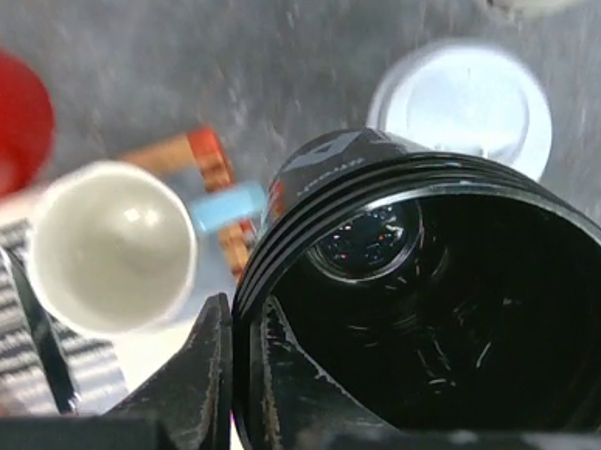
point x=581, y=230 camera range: 131 millimetres
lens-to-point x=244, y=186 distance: 297 millimetres
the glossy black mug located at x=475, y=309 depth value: 188 millimetres
